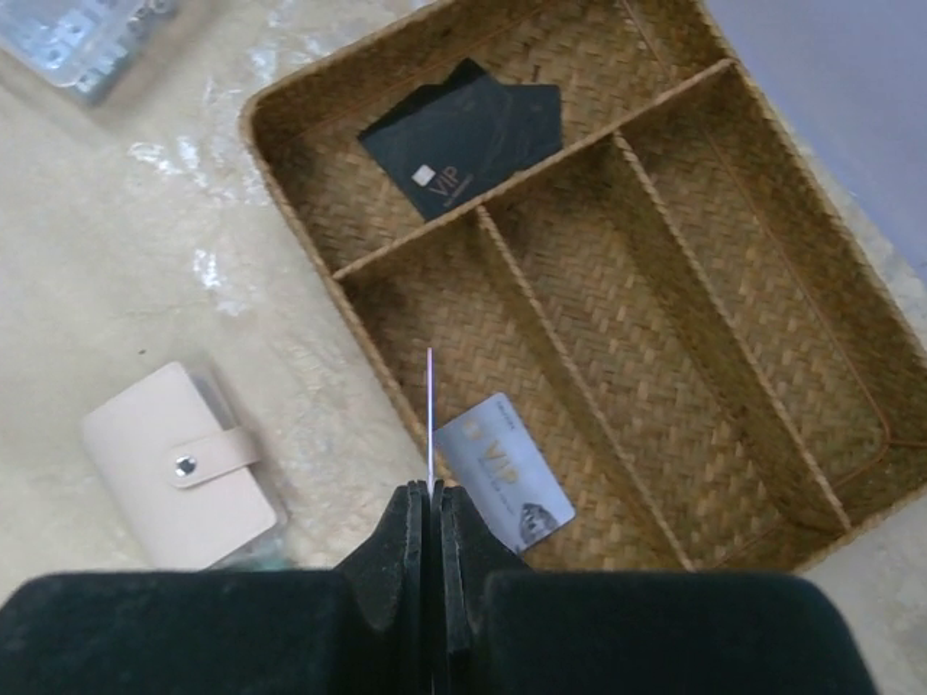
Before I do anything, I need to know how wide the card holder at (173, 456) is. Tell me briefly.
I'd put it at 77 millimetres.
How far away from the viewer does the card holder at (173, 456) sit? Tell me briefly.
334 millimetres.
